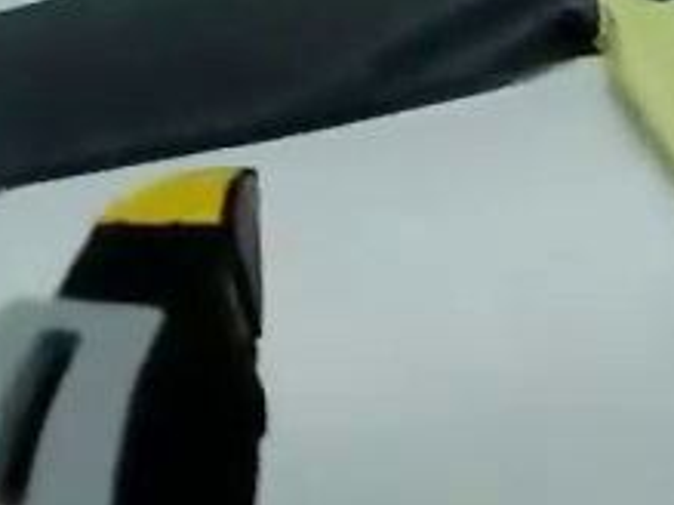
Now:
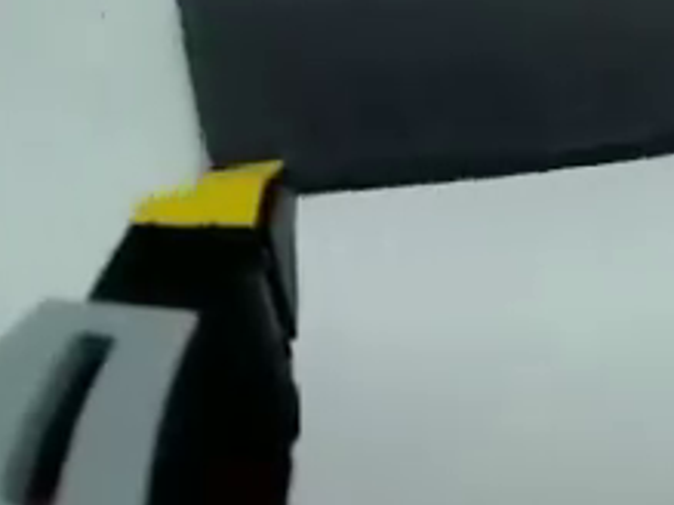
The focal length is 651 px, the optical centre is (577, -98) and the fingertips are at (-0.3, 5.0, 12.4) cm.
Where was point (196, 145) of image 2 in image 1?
out of view
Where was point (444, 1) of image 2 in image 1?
[155, 8]
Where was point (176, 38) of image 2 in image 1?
out of view
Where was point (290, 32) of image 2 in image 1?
[18, 54]
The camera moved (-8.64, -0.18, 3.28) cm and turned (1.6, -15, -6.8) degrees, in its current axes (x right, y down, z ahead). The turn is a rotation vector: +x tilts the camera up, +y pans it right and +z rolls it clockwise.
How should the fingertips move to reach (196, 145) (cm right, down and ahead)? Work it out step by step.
In image 1: out of view, so can't triangulate
Depth ≈ 16.1 cm
Right of the camera ≈ -11.5 cm
Down from the camera ≈ 7.3 cm
Offset = (right, down, depth) − fingertips = (-11.5, 7.3, 16.1) − (-0.3, 5.0, 12.4) = (-11.2, 2.3, 3.7) cm
Between the fingers? no
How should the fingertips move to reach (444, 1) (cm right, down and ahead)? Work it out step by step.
In image 1: (155, 8)
Lens distortion: too large to triangulate
Depth ≈ 24.0 cm
Right of the camera = (x − centre x) × depth / focal length = (444 − 577) × 24.0 / 651 = -4.9 cm
Down from the camera = (y − centre y) × depth / focal length = (1 − (-98)) × 24.0 / 651 = 3.6 cm
Offset = (right, down, depth) − fingertips = (-4.9, 3.6, 24.0) − (-0.3, 5.0, 12.4) = (-4.6, -1.4, 11.6) cm
Between the fingers? no
